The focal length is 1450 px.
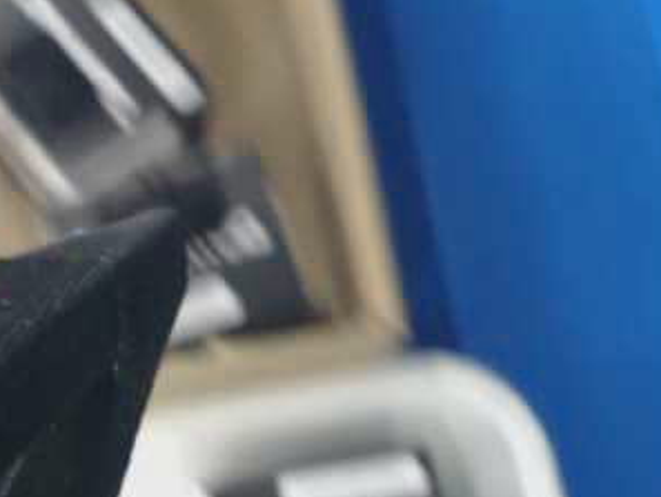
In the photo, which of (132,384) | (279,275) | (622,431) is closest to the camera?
(132,384)

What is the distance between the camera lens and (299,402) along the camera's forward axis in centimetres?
37.5

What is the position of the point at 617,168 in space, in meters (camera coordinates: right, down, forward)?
(0.093, -0.026, 0.462)

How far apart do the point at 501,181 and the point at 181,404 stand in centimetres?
14.1

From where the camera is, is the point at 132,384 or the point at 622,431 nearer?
the point at 132,384

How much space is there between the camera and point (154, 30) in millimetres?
404

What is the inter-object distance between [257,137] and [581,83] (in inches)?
4.32

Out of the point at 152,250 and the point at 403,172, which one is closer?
the point at 152,250

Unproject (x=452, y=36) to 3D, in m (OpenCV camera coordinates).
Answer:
(0.040, -0.070, 0.473)

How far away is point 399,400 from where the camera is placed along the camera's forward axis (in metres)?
0.380

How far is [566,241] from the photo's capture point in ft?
1.477

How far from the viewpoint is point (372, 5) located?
474 mm

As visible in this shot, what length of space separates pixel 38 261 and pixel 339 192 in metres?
0.285

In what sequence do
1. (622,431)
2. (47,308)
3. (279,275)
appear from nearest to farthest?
1. (47,308)
2. (279,275)
3. (622,431)

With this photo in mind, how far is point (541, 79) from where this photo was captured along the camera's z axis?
0.472 metres

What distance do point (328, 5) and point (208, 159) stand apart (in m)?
0.054

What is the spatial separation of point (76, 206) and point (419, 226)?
113mm

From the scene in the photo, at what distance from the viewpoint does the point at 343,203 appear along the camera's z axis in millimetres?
412

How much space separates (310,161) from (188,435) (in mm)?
106

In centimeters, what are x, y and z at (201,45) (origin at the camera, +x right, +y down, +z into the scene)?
(-4.1, -6.4, 46.1)

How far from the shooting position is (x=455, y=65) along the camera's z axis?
47.0 cm

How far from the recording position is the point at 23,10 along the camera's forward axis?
0.402 metres

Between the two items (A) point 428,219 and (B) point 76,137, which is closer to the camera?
(B) point 76,137
